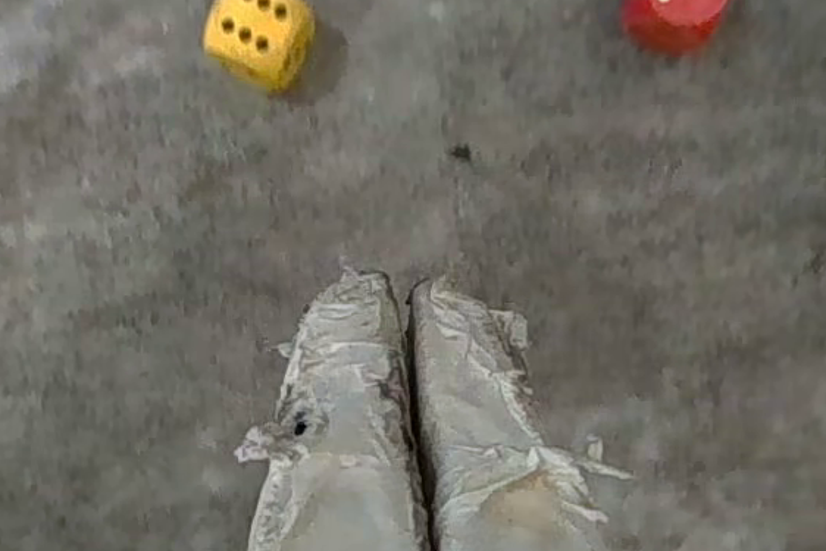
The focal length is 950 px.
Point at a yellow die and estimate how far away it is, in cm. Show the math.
Location: (260, 22)
Edges: (212, 6), (307, 53)
Size in pixels = sqrt((307 - 212)^2 + (53 - 6)^2) = 106 px
Physical size: about 5.9 cm
Distance = focal length * physical size / size in pixels = 950 * 5.9 / 106 = 52.9 cm
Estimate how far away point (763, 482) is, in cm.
56.1
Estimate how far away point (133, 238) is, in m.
0.585
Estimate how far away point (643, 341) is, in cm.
56.5
